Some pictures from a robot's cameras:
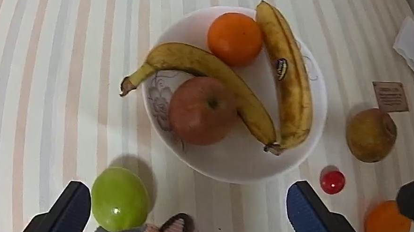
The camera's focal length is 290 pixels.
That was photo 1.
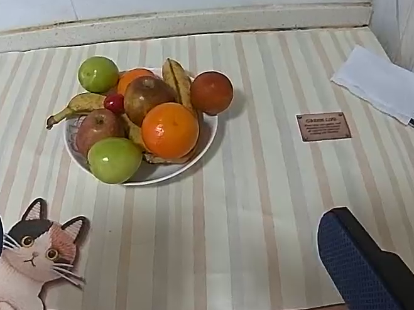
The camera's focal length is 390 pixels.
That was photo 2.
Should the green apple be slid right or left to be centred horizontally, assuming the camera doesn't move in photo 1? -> Right
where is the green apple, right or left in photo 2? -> Left
